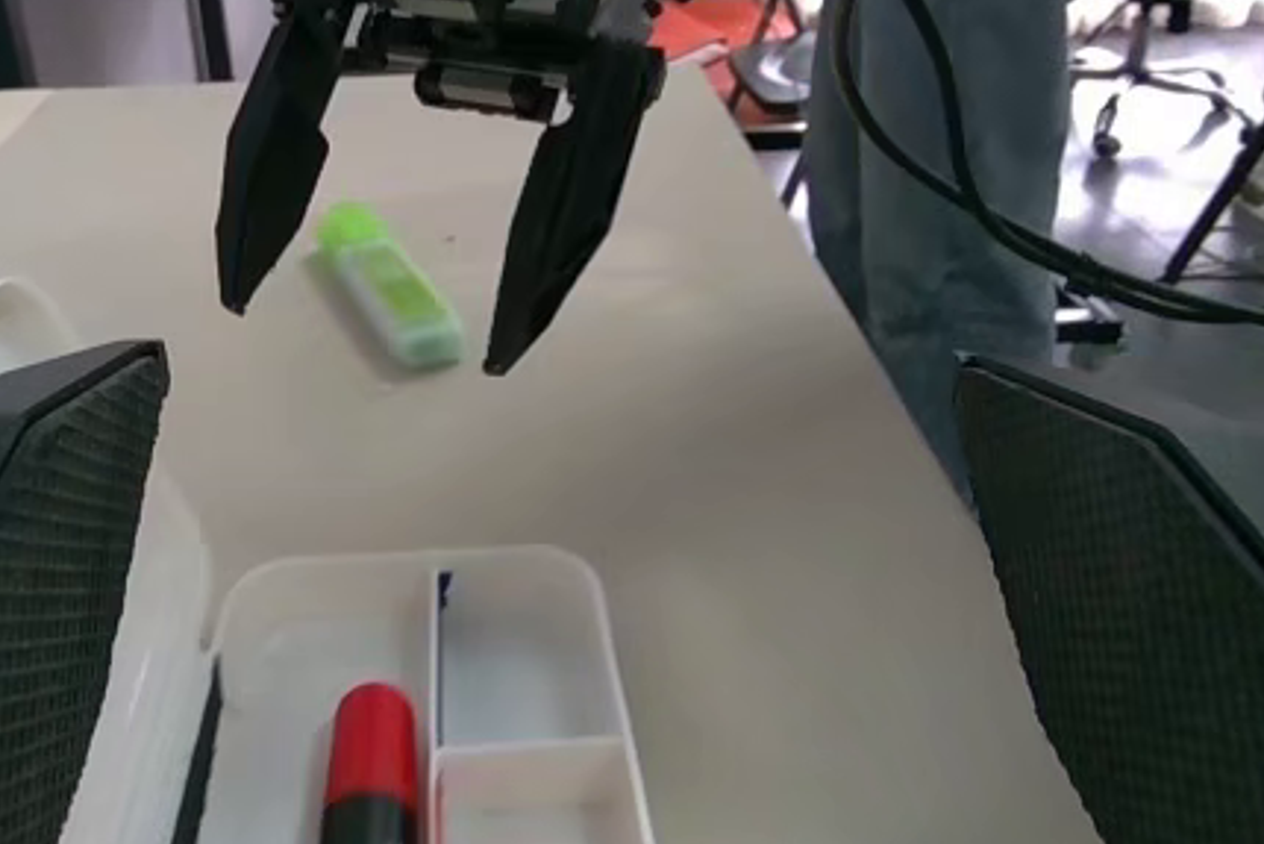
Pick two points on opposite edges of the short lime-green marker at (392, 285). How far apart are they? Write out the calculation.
Physical span ≈ 2.9 cm
Endpoints: (355, 316), (417, 266)
Apparent span = sqrt((417 - 355)^2 + (316 - 266)^2) = 80 px
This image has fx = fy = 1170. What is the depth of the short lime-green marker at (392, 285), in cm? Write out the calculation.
Distance = focal length * physical span / apparent span = 1170 * 2.9 / 80 = 42.4 cm
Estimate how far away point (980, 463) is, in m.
0.099
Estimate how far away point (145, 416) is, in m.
0.099
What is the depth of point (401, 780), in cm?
21.8
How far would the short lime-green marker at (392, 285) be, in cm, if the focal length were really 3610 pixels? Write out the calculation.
Distance = focal length * physical span / apparent span = 3610 * 2.9 / 80 = 130.9 cm
